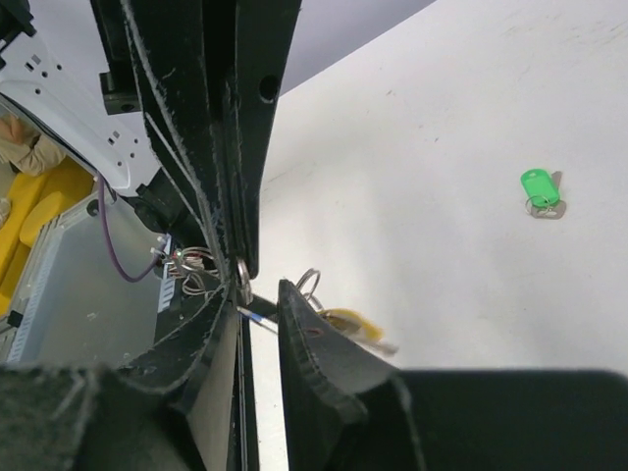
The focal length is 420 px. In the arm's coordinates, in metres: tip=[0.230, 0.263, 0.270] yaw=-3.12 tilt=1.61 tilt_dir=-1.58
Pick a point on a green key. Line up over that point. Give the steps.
Green key: at (536, 181)
Where the gripper would land: (449, 459)
Gap right in the picture ≈ 0.145 m
Gap up in the picture ≈ 0.212 m
Picture right, in the arm's axes = (cos(yaw), sin(yaw)) = (cos(-3.12), sin(-3.12)) = (-1.000, -0.022)
Picture up, in the arm's axes = (-sin(yaw), cos(yaw)) = (0.022, -1.000)
Move = gap right × picture right + gap up × picture up = 0.145 × (-1.000, -0.022) + 0.212 × (0.022, -1.000) = (-0.140, -0.215) m
Target = tip + move = (0.230, 0.263) + (-0.140, -0.215) = (0.090, 0.048) m
Length of the move = √((-0.140)² + (-0.215)²) = 0.257 m
Lined up to begin with (within 0.02 m)? 0.257 ≥ 0.02, so no
